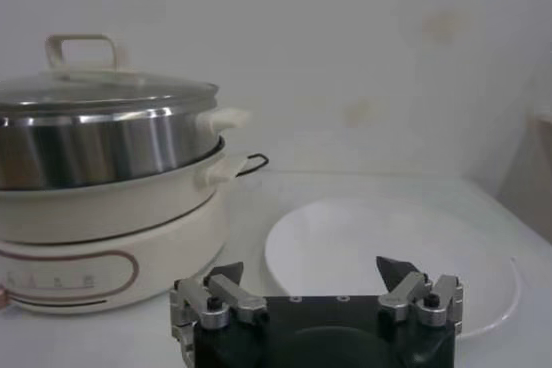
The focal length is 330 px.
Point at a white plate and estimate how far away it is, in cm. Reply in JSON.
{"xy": [328, 239], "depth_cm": 49.1}
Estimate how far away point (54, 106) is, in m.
0.268
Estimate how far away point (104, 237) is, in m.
0.326
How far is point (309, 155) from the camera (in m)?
0.775
